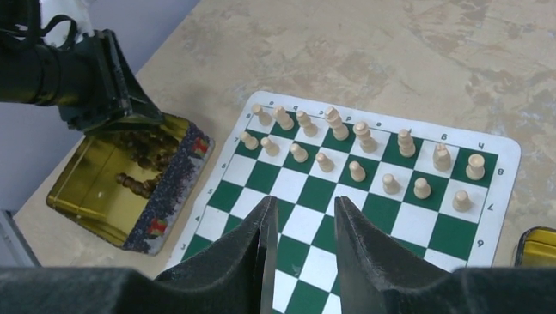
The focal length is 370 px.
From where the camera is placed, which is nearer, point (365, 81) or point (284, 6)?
point (365, 81)

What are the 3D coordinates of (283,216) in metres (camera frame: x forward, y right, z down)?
(0.420, 0.007, 0.067)

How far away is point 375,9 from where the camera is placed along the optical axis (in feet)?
1.627

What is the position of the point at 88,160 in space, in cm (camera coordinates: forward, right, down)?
(54.7, -26.6, 0.5)

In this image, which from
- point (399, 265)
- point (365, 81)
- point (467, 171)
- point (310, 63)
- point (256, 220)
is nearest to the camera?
point (399, 265)

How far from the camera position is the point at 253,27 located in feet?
1.896

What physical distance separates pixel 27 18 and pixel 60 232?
0.338 meters

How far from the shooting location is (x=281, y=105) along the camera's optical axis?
48.6cm

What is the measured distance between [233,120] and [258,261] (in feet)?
1.405

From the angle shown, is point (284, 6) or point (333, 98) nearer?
point (333, 98)

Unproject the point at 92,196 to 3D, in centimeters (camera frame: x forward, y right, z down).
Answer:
(55.1, -26.3, 5.6)

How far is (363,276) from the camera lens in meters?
0.072

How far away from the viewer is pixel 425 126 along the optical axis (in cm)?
39.5

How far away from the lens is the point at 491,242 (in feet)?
1.054

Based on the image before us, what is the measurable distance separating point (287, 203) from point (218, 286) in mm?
365

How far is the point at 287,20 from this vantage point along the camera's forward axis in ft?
1.823

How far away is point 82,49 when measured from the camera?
40.3cm

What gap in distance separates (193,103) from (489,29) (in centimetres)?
40.0

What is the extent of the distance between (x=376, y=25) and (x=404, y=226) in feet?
0.893

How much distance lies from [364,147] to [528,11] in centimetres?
24.5

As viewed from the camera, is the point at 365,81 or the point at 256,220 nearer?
the point at 256,220

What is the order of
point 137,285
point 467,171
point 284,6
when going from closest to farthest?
point 137,285 → point 467,171 → point 284,6

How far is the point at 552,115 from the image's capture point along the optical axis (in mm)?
345
